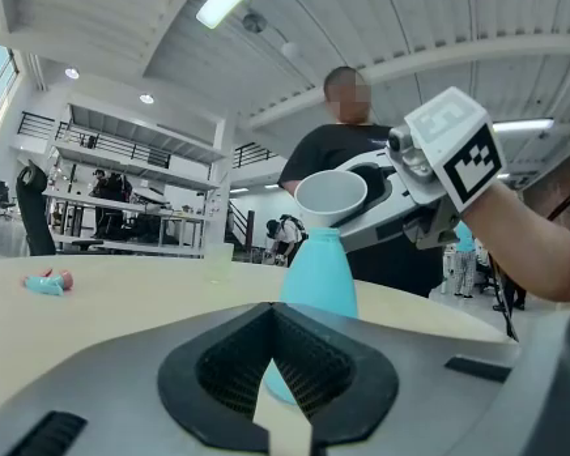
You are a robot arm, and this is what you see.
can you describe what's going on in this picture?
a gripper camera looks across a round pale table in a big, bright workshop-like space. a person in a black t-shirt is working a second hand-held gripper that has a white cup at its jaws, right by a light blue bottle-shaped object. there are shelves, equipment and a few other people in the background.
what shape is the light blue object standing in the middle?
it's like a bottle or vase, with a narrow neck that widens towards the bottom.
Check whether the distance from the camera to the vase at pixel 319,269 is below 0.08m.
No
How far away from the viewer does the cup at pixel 330,195 sit? Answer in a sentence.
The cup at pixel 330,195 sits about 0.24m away.
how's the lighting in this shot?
bright indoor light, slightly hazy
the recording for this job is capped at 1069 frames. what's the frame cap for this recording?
1069 frames
Given 0.9m, is the surface at 211,186 nearer the camera than that?
No
